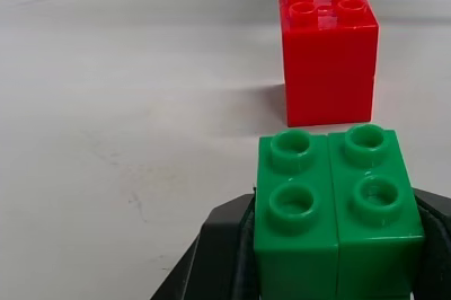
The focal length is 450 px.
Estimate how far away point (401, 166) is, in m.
0.092
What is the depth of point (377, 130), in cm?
9.6
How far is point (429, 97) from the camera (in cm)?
17.4
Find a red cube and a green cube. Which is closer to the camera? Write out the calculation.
Red cube: pixel (327, 53), depth ≈ 14.4 cm
Green cube: pixel (343, 229), depth ≈ 8.0 cm
Compare the depths: 8.0 < 14.4
Closer: green cube
